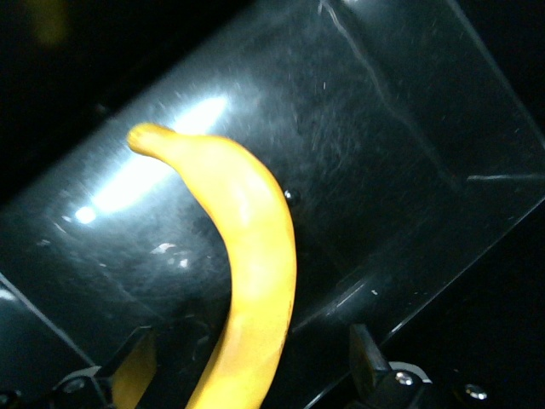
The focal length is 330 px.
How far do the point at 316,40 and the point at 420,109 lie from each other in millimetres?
74

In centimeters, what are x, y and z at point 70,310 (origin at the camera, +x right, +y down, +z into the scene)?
(-11.5, 5.7, 18.3)

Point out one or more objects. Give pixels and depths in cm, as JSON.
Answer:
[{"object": "banana", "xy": [252, 256], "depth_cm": 15.6}]

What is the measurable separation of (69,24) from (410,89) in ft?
0.57

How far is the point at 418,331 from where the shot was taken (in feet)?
0.65

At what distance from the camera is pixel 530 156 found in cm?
21.0

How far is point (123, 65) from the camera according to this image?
0.17 meters

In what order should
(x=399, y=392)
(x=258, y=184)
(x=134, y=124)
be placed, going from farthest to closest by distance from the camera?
(x=134, y=124) > (x=258, y=184) > (x=399, y=392)

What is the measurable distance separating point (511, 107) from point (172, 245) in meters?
0.22

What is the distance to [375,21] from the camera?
0.19 metres

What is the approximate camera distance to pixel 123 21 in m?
0.14

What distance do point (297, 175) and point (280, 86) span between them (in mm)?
51

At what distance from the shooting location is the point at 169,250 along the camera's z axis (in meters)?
0.19

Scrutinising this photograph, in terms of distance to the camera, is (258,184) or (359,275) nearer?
(258,184)

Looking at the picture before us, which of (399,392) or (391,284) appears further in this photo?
(391,284)

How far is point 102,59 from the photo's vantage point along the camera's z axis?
0.495 ft

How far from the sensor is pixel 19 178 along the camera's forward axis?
171 mm

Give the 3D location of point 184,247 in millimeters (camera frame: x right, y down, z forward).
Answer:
(-52, 22, 188)
